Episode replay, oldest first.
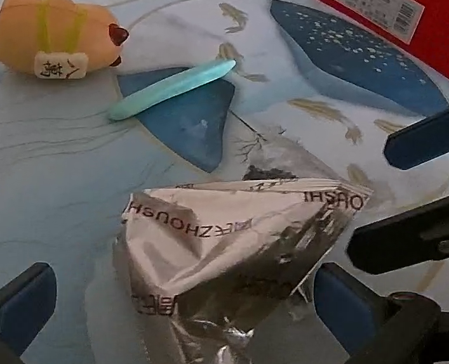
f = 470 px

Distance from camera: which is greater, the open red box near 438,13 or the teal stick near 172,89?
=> open red box
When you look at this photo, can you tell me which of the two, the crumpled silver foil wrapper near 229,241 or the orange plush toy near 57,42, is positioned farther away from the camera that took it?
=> orange plush toy
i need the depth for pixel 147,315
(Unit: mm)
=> 135
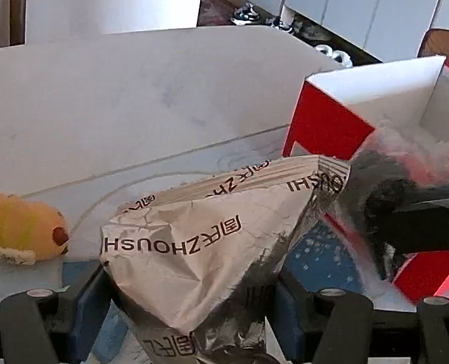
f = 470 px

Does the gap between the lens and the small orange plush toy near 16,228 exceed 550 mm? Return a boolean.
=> false
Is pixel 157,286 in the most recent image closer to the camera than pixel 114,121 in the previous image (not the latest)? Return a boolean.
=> true
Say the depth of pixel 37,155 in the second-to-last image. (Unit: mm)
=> 224
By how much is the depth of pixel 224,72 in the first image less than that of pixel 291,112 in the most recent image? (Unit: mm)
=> 301
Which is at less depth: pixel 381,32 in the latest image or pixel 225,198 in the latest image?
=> pixel 225,198 in the latest image
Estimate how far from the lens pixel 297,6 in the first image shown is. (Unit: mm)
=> 405
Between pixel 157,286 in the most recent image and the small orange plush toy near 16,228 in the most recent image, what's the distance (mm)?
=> 227
